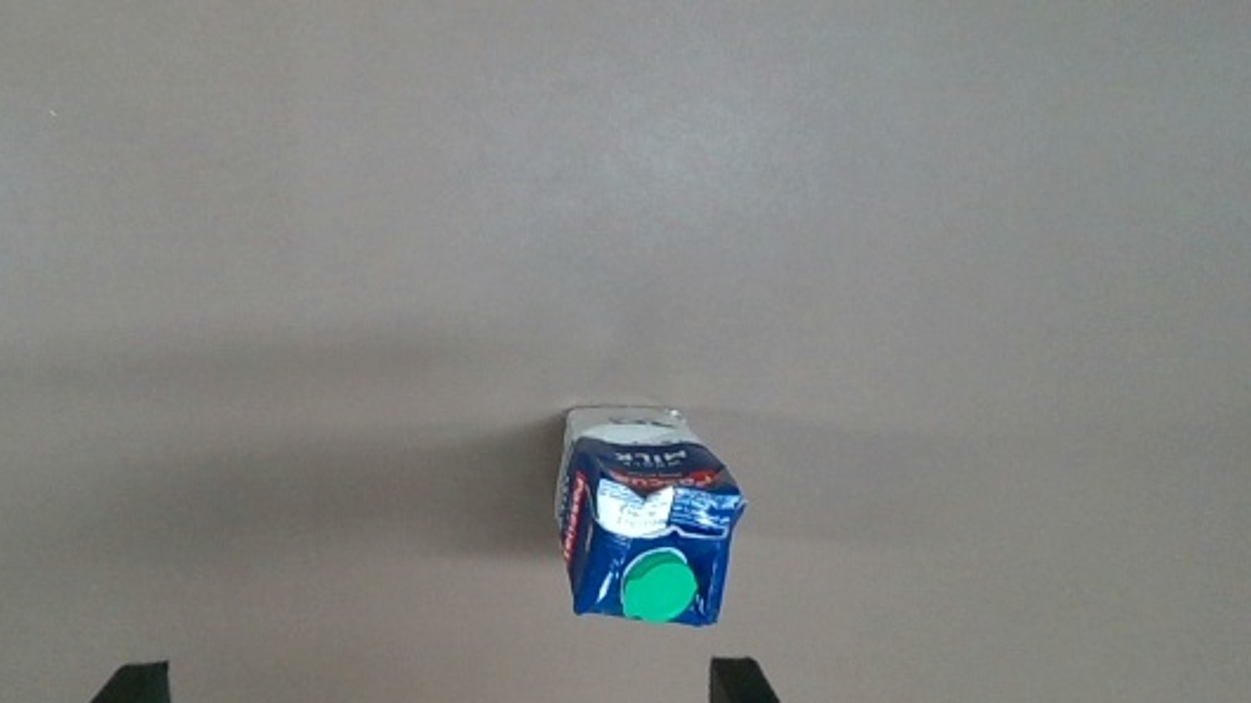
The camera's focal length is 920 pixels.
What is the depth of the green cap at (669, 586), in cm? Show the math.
Real size ≈ 3.4 cm
Opposite edges: (621, 586), (697, 586)
Size in pixels = 697 - 621 = 76 px
Distance = focal length · real size / size in pixels = 920 · 3.4 / 76 = 41.2 cm
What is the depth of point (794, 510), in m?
0.60
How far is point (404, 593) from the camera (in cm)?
60.8
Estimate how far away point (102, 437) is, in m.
0.60
